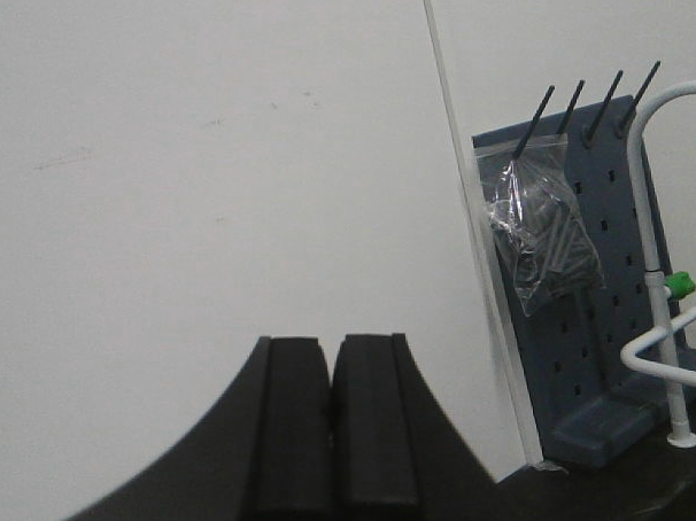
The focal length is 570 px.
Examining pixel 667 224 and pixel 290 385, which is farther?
pixel 667 224

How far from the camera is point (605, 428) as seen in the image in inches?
37.47

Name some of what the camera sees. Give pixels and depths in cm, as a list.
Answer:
- blue pegboard (609, 243): 105.6 cm

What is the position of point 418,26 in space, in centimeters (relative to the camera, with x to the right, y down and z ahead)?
(10.8, -35.8, 86.5)

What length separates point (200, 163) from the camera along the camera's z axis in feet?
2.28

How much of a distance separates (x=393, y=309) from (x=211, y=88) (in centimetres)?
40.1

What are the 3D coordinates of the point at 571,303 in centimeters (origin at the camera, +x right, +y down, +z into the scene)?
(38.5, 7.4, 100.5)

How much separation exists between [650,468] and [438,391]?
1.124 feet

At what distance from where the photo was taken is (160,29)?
66.6 centimetres

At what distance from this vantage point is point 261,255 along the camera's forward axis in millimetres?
737

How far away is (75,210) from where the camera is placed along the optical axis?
0.62 m

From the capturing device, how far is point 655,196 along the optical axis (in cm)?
112.3

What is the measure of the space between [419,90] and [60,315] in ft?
1.93

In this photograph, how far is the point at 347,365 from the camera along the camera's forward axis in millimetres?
105

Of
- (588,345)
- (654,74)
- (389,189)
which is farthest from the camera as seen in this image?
(654,74)

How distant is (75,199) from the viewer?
62.1 centimetres

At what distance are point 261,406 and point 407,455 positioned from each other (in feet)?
0.08

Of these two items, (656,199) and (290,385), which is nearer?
(290,385)
